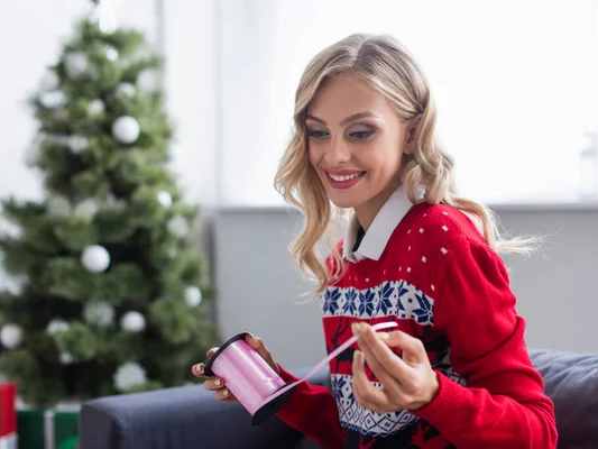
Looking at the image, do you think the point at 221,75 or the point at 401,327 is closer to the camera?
the point at 401,327

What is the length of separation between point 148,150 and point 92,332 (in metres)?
0.62

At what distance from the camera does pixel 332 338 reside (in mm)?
1352

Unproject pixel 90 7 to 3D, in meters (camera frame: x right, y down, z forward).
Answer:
(-0.76, -0.79, 2.67)

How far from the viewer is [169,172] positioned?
2547mm

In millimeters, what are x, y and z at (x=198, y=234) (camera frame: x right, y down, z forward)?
(-410, 39, 2989)

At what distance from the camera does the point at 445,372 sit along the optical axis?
1.12 metres

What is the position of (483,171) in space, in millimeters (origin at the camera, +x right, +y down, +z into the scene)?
(538, -156, 2150)

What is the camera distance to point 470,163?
7.13 ft

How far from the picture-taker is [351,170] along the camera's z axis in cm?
116

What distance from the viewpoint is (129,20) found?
3.08m

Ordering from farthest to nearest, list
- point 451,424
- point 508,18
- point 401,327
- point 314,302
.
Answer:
1. point 314,302
2. point 508,18
3. point 401,327
4. point 451,424

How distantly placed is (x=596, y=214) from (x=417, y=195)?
2.75 ft

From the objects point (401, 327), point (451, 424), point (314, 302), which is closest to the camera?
point (451, 424)

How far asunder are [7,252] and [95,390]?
21.4 inches

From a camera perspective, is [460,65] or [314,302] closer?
[460,65]

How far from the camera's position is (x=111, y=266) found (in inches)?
96.7

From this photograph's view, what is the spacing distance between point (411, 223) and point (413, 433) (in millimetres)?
324

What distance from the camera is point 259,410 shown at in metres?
1.07

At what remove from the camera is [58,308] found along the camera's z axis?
8.09 feet

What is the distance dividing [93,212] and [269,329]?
2.70ft

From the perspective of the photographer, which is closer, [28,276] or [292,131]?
[292,131]

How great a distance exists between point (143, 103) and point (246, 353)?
1.51 m
